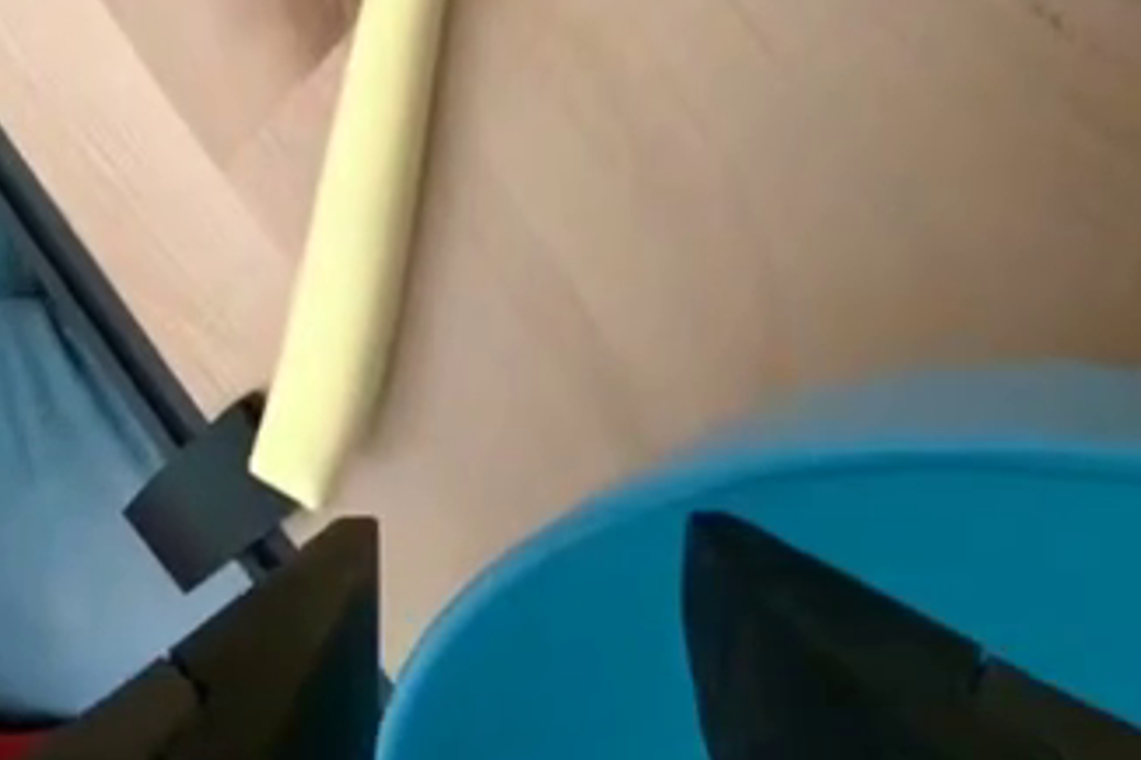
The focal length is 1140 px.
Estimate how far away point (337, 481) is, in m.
0.222
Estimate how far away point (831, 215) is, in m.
0.158
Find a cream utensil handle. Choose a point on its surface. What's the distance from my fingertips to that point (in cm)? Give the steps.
Where the fingertips would meet: at (529, 559), depth ≈ 10.9 cm
Cream utensil handle: at (348, 299), depth ≈ 20.1 cm
Forward = object depth − fingertip depth = 20.1 − 10.9 = 9.2 cm
Right of the fingertips ≈ -2.3 cm
Down from the fingertips ≈ -3.0 cm
Total distance = √(forward² + right² + down²) = √(9.2² + (-2.3)² + (-3.0)²) = 9.9 cm
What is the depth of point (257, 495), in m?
0.237
